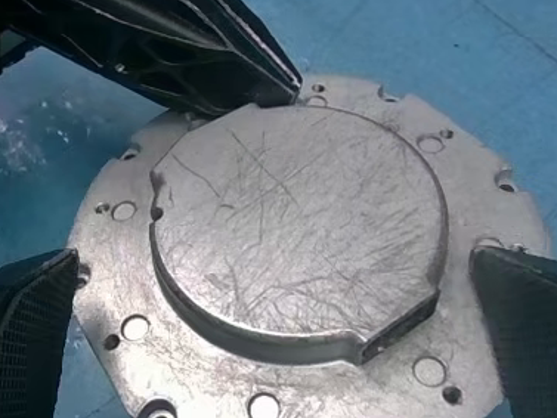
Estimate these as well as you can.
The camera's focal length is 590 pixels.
From the lens, the closed lid at pixel (297,225) is about 11.1 cm away.
From the lens, pixel (368,399) is about 9.7 cm away.
From the lens, pixel (514,151) is about 17.9 cm away.
From the lens, pixel (188,318) is about 10.6 cm away.
From the lens, pixel (39,341) is about 8.1 cm away.
